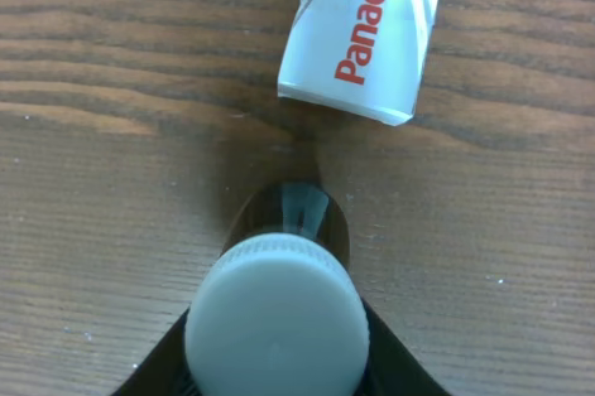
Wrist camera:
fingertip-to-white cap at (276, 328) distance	4 centimeters
